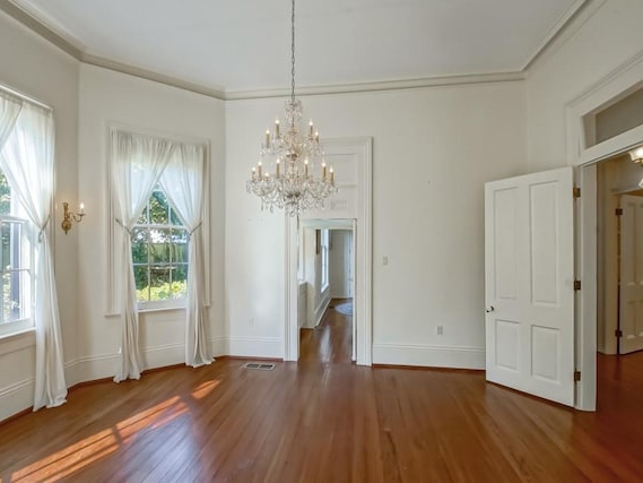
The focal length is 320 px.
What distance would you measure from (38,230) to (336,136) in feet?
11.2

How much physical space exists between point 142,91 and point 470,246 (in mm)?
4451

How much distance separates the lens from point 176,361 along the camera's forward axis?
4.02 m

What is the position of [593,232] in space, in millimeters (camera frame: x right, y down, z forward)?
(2551, -84, 3096)

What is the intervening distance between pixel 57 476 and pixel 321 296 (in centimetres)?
549

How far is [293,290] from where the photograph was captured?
14.2 feet

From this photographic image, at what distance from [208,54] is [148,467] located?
390 cm

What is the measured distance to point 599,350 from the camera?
4732 millimetres

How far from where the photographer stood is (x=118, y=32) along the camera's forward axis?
315 centimetres

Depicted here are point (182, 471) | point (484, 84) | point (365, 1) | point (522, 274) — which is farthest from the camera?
point (484, 84)

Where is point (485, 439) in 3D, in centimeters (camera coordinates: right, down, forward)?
(128, 156, 256)

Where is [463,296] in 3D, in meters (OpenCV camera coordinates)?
(1.76, 0.69, 4.05)

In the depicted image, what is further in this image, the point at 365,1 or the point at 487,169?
the point at 487,169

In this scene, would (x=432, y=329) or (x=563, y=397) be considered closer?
(x=563, y=397)

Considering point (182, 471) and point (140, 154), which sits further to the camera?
point (140, 154)

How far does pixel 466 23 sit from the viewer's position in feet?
10.3

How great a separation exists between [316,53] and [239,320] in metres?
3.45

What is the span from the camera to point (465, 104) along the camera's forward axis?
4054 mm

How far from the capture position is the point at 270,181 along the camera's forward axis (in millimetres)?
2769

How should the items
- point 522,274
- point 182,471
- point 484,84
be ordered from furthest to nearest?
point 484,84
point 522,274
point 182,471

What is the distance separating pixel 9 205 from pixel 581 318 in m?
5.45

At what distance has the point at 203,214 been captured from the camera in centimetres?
415

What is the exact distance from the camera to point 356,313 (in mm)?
4202
